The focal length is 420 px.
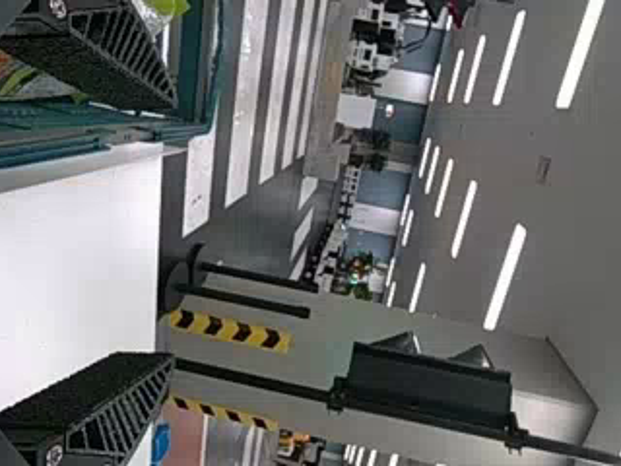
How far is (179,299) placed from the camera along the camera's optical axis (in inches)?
110.38

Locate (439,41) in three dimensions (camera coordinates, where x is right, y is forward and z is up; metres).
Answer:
(4.512, 14.358, 6.678)

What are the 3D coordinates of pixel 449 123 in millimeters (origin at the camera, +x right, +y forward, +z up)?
(3258, 9667, 2571)

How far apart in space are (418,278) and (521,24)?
549.2 cm

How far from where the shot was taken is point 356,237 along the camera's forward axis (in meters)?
17.133

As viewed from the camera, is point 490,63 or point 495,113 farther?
point 490,63

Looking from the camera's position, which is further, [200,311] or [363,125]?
[363,125]

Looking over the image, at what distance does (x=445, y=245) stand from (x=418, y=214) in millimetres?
4417

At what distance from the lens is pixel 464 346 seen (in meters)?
2.903

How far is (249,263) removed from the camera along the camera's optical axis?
4.562m

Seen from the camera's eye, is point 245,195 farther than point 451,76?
No

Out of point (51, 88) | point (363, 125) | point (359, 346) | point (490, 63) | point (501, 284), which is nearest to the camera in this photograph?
point (51, 88)

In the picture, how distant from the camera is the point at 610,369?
236.3 cm

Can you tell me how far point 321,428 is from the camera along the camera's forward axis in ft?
9.118

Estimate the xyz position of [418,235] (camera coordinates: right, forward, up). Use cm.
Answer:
(281.8, 1084.4, -7.8)

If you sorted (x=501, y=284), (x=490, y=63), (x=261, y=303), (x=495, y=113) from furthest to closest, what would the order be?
(x=490, y=63) → (x=495, y=113) → (x=501, y=284) → (x=261, y=303)

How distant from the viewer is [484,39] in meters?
7.747

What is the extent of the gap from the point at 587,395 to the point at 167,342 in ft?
8.811

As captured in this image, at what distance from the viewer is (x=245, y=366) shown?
9.085ft

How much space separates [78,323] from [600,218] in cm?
319.3

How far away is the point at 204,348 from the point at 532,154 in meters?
3.707

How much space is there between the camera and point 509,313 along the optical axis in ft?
13.037

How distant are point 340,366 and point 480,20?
8.609 m
